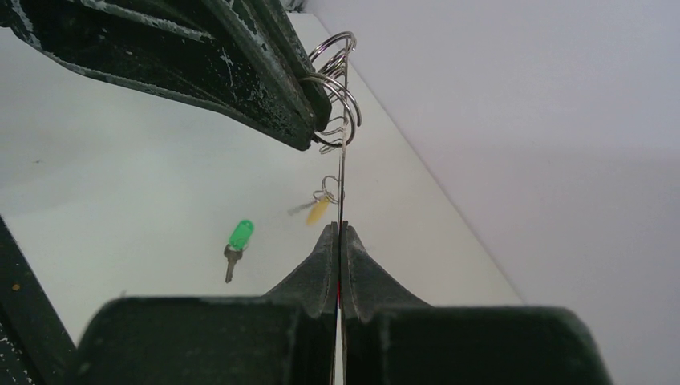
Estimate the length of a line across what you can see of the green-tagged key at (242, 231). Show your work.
Physical span ≈ 4.7 cm
Endpoints: (234, 249), (248, 220)
Span in pixels = √((248 - 234)² + (249 - 220)²) = 32 px
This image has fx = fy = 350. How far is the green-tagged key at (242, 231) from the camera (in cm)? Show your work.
Depth = focal length · physical span / span in pixels = 350 · 4.7 / 32 = 51.4 cm
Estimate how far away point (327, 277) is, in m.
0.088
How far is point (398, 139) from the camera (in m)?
0.816
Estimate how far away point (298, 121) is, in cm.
10.1
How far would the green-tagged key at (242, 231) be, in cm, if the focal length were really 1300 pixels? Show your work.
Depth = focal length · physical span / span in pixels = 1300 · 4.7 / 32 = 190.9 cm
